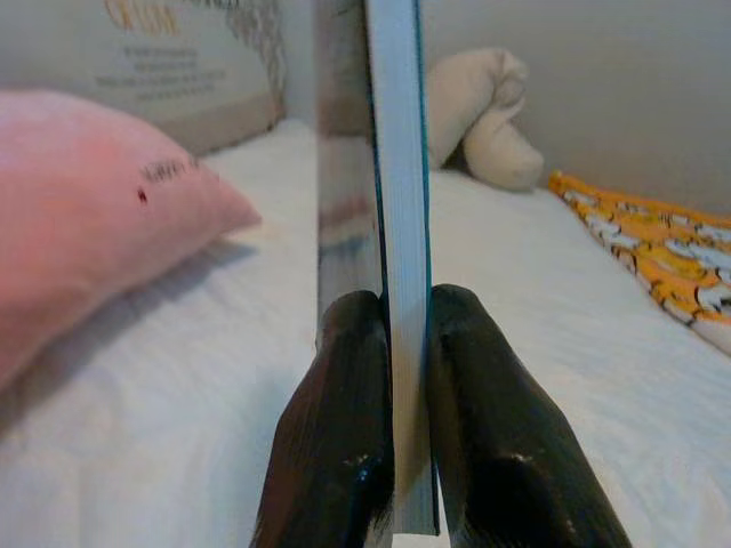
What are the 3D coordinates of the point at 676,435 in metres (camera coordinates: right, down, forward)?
(0.272, 0.144, 0.401)

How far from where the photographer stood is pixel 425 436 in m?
0.083

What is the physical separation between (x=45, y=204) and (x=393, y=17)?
0.301 meters

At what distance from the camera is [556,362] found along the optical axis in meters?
0.466

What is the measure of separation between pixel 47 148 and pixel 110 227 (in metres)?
0.075

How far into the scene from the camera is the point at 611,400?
42.8 centimetres

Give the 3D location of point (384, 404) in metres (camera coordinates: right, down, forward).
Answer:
(0.003, 0.019, 0.065)

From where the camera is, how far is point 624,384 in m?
0.456

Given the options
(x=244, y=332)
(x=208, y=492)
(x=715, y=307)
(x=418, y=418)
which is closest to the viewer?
(x=418, y=418)

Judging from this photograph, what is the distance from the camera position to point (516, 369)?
69 mm

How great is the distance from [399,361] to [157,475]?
24.0 cm

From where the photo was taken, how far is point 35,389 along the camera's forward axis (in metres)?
0.291

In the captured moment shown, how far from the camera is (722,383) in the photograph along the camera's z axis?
49.8 centimetres

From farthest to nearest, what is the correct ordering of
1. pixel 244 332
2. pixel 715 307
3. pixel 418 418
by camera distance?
pixel 715 307 → pixel 244 332 → pixel 418 418

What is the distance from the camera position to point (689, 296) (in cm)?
68.0

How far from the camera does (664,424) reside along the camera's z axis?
0.411m

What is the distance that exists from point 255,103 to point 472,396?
106.7 centimetres

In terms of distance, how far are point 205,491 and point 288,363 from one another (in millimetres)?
122

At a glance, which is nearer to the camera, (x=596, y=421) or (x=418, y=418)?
(x=418, y=418)

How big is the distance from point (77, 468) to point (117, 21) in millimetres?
587

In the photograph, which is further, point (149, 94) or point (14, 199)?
point (149, 94)

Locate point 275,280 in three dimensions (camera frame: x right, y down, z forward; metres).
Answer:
(-0.093, 0.010, 0.483)

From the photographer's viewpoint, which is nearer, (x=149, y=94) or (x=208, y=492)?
(x=208, y=492)
